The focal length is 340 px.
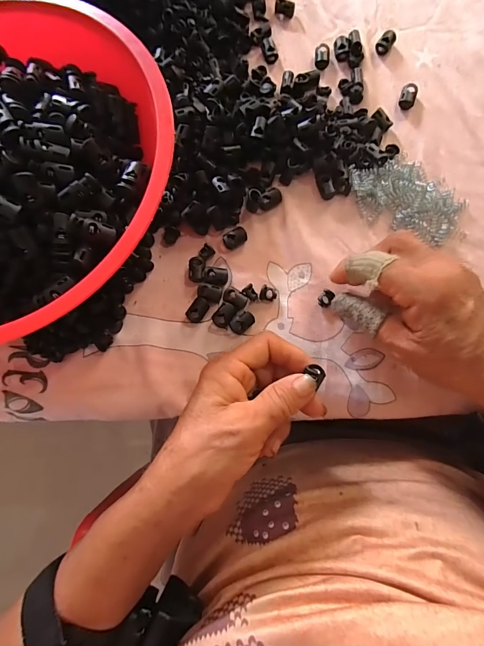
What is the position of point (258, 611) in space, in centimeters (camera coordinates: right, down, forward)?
(0.9, 15.9, 18.8)

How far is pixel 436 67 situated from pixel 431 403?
0.321 meters

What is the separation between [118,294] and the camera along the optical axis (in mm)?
278

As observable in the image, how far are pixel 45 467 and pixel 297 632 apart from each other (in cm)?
96.6

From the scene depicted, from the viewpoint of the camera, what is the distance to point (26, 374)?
0.883 feet

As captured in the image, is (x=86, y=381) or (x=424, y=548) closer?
(x=424, y=548)

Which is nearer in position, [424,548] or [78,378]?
[424,548]

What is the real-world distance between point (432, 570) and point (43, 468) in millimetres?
998

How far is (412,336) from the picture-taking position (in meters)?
0.221

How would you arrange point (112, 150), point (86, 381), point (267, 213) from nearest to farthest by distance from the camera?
point (112, 150)
point (86, 381)
point (267, 213)

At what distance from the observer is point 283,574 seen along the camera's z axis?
0.205 meters

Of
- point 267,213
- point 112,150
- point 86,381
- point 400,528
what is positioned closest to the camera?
point 400,528

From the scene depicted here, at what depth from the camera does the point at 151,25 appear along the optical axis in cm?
31.6

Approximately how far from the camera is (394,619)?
0.562 feet

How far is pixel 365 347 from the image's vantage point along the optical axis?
276 mm

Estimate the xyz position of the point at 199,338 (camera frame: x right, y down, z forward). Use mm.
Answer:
(-35, 13, 279)

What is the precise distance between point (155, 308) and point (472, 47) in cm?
39.9

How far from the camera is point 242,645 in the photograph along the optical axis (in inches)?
6.99

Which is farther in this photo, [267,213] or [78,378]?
[267,213]

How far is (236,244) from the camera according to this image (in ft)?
0.957

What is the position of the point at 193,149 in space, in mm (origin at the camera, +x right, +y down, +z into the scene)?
(-41, -146, 286)

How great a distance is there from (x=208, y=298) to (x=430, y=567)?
0.752 feet

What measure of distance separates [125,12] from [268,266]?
0.271 meters
